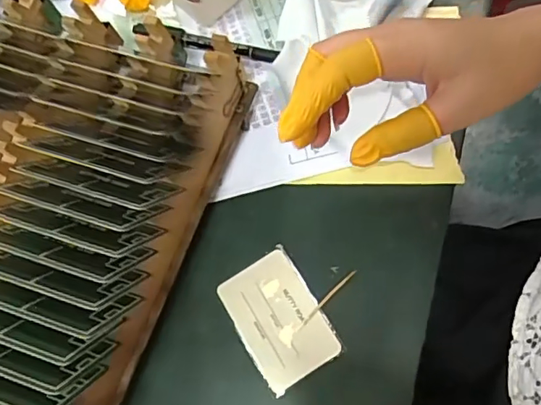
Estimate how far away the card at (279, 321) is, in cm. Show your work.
Edge pixels: (245, 268), (310, 373)
Physical size: about 8.5 cm
Size in pixels = sqrt((310 - 245)^2 + (373 - 268)^2) = 123 px
Focal length: about 520 px
Depth = focal length * physical size / size in pixels = 520 * 8.5 / 123 = 35.9 cm
